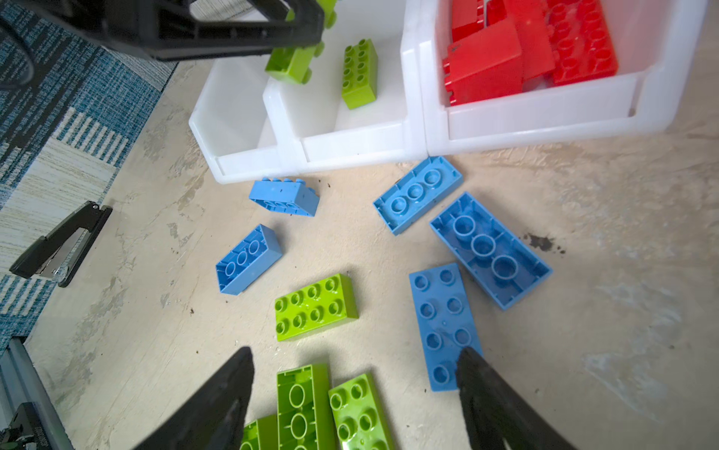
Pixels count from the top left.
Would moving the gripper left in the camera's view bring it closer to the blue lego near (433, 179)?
no
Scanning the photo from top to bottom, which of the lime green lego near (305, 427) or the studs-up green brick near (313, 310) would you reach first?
the studs-up green brick
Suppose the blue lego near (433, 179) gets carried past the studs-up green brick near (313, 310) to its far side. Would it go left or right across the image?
left
